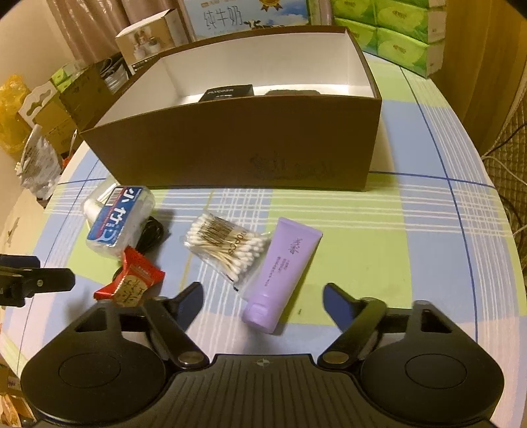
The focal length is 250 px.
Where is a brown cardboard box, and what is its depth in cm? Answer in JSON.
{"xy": [250, 145], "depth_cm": 22.6}
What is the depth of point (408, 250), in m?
0.211
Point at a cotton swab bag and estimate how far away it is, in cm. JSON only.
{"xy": [227, 245], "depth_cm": 22.5}
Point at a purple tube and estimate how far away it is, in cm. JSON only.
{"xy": [283, 273], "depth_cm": 20.2}
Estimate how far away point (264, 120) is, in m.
0.197
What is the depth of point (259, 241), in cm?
22.8
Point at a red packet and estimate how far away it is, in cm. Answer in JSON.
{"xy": [131, 281], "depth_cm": 21.0}
